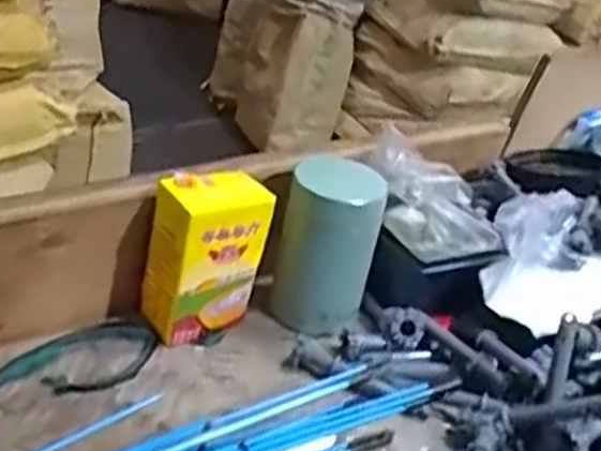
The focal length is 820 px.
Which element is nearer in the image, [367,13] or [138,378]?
[138,378]

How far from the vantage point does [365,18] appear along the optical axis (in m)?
2.233

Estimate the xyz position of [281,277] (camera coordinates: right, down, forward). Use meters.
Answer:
(-0.014, 0.037, 0.581)

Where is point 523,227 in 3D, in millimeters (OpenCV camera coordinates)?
(154, 1, 574)

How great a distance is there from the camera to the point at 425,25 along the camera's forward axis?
211.5cm

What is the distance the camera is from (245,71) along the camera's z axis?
2.316 m

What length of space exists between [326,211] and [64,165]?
1.162m

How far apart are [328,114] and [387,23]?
1.001ft

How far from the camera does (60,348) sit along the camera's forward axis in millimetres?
512

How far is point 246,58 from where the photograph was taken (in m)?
2.312

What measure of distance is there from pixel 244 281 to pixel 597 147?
0.404m

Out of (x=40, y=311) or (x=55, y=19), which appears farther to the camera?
(x=55, y=19)

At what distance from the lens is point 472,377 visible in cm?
53.4

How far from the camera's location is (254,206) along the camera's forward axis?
512 mm

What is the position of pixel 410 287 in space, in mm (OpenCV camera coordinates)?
(79, 44, 592)

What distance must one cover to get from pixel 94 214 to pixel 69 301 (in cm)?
6.6

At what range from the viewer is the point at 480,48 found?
2.066 m

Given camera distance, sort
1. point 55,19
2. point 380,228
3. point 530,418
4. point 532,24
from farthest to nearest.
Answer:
point 532,24 > point 55,19 > point 380,228 > point 530,418

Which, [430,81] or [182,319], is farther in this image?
[430,81]

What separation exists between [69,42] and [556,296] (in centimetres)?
137.3

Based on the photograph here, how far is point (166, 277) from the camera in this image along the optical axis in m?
0.513

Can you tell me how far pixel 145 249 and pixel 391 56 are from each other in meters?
1.772

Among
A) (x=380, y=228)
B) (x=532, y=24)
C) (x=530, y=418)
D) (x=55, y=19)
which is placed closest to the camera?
(x=530, y=418)
